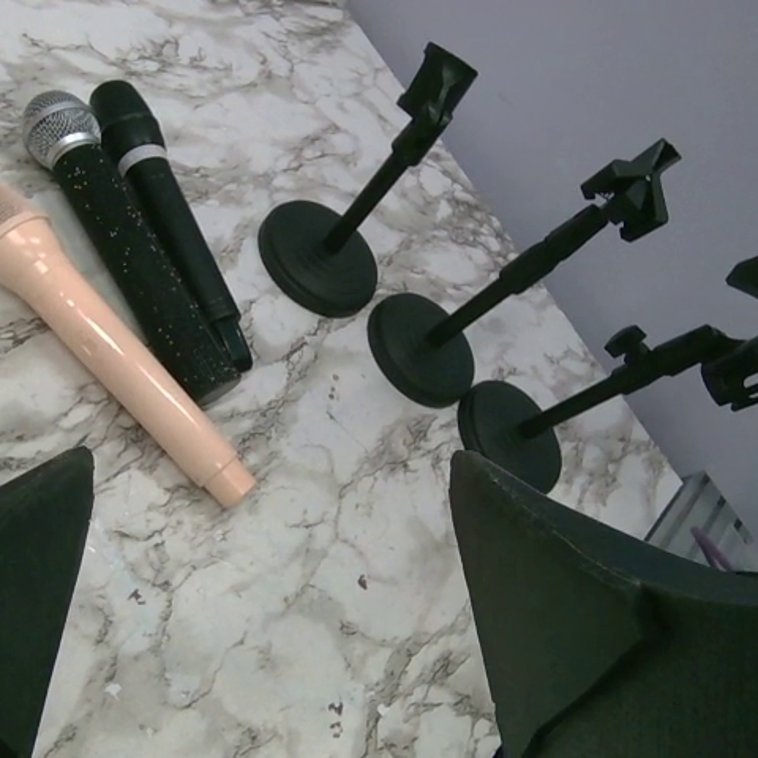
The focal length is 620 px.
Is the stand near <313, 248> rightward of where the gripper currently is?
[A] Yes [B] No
[A]
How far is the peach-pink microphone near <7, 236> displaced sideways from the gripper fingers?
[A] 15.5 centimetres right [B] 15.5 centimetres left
[B]
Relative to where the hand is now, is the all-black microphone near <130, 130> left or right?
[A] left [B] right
[A]
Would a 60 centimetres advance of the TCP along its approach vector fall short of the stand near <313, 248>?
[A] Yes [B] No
[B]
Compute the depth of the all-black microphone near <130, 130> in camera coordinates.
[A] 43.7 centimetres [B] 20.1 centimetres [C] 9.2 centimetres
[A]
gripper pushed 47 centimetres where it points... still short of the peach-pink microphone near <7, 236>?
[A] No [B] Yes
[A]
